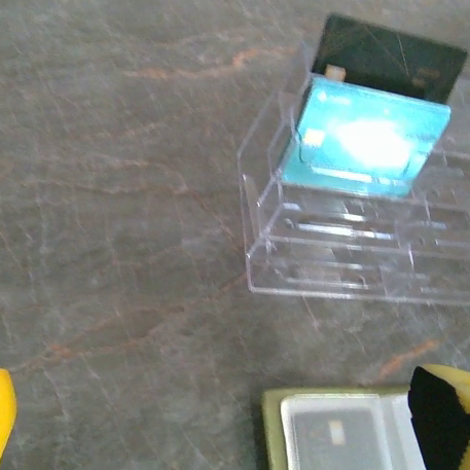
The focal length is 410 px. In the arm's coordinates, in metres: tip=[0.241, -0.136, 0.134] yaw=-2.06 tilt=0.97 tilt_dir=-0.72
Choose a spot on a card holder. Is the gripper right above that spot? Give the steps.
Card holder: pixel (345, 244)
Going straight down, the gripper lands at: (132, 419)
Error right in the picture: about 0.121 m
Error up in the picture: about 0.101 m
Picture right, in the arm's axes = (cos(yaw), sin(yaw)) = (cos(-2.06), sin(-2.06)) = (-0.470, -0.883)
Picture up, in the arm's axes = (-sin(yaw), cos(yaw)) = (0.883, -0.470)
Move = error right * picture right + error up * picture up = 0.121 * (-0.470, -0.883) + 0.101 * (0.883, -0.470) = (0.032, -0.154) m
New position = tip + move = (0.241, -0.136) + (0.032, -0.154) = (0.273, -0.290) m
Distance to move = sqrt(0.032^2 + (-0.154)^2) = 0.157 m
Lined up (within 0.02 m)? 0.157 >= 0.02, so no
